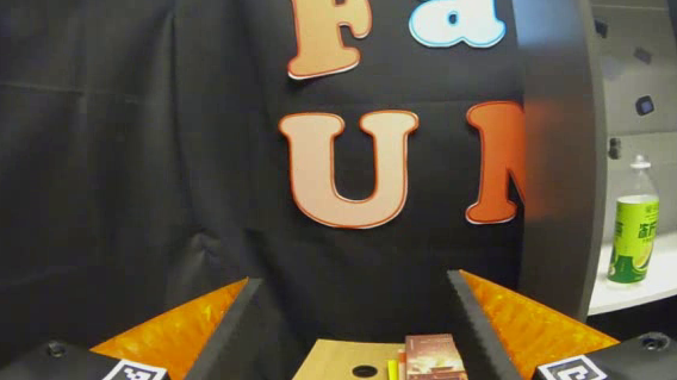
### What's the distance from my viewpoint to the green-labelled bottle near <633, 223>? A rough figure will do.
around 405 mm

### From the camera, how far is the cabinet near <557, 114>? A rough figure will do.
around 480 mm

### what is distance of pixel <342, 33> to the camera
A rough figure will do.
around 860 mm

### Which one is farther, camera-wise: pixel <613, 118> or pixel <479, 70>?
pixel <479, 70>

### please estimate depth for pixel <123, 120>
A rough figure will do.
around 730 mm

